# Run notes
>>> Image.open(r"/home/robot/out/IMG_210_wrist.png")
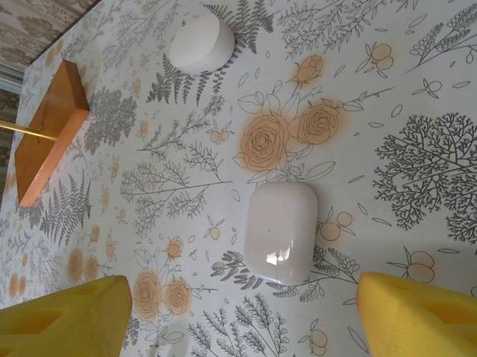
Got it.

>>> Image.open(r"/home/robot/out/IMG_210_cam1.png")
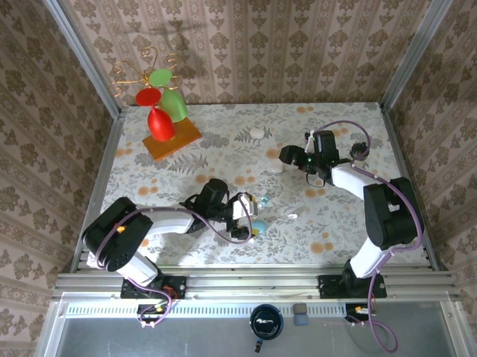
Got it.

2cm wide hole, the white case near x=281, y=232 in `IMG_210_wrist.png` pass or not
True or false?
false
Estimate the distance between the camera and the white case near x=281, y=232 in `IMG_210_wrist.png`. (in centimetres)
16.3cm
